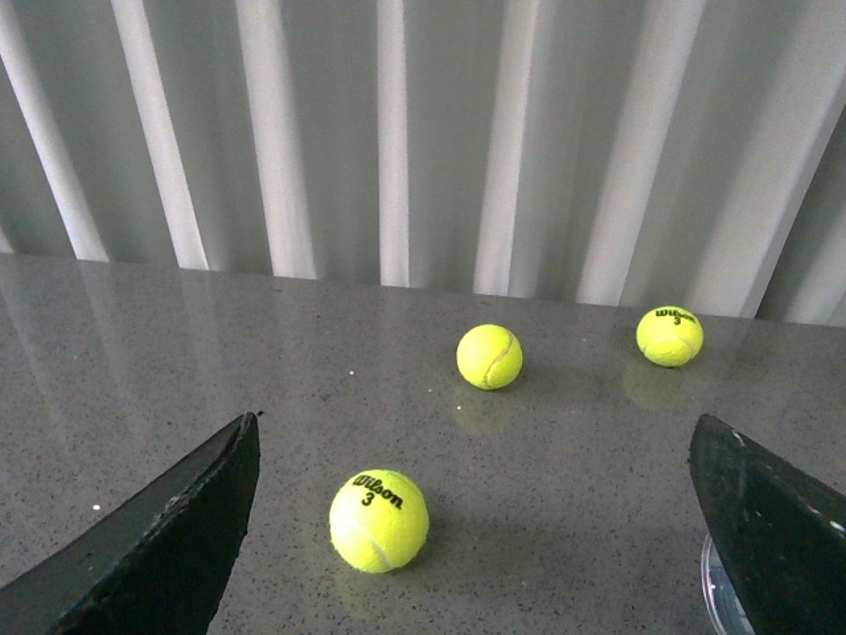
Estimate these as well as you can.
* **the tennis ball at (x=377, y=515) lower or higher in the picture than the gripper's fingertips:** Lower.
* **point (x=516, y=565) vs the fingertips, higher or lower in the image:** Lower.
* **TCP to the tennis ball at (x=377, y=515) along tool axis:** 6.2in.
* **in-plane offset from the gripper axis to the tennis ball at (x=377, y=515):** Left by 1.5in / down by 8.2in.
